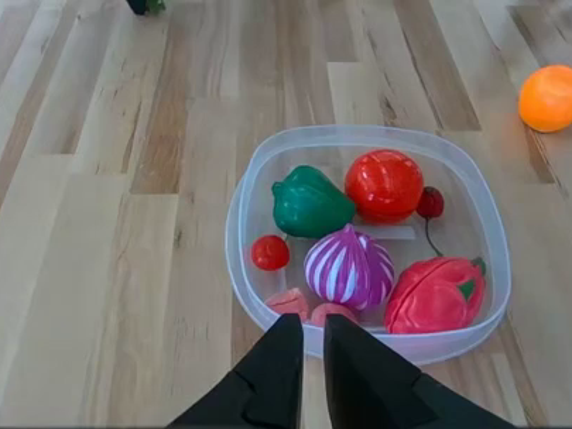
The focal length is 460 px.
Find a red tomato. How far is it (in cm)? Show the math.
Pixel: (384, 185)
Endpoints: (345, 187), (424, 187)
Size in the image = 424 - 345 = 79 px
Real size ~ 5.5 cm
Depth = focal length * real size / size in the image = 460 * 5.5 / 79 = 32.0 cm
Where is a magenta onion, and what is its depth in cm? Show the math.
Pixel: (349, 266)
Endpoints: (314, 246), (388, 295)
Size in the image = sqrt((388 - 314)**2 + (295 - 246)**2) = 89 px
Real size ~ 5.6 cm
Depth = focal length * real size / size in the image = 460 * 5.6 / 89 = 28.9 cm
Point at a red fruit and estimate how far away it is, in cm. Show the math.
Pixel: (434, 291)
Endpoints: (391, 295), (483, 295)
Size in the image = 483 - 391 = 92 px
Real size ~ 5.4 cm
Depth = focal length * real size / size in the image = 460 * 5.4 / 92 = 27.0 cm
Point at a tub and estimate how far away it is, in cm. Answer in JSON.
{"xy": [235, 240], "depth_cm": 33.9}
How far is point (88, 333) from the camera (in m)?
0.298
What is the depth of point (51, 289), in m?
0.315
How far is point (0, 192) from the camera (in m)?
0.362
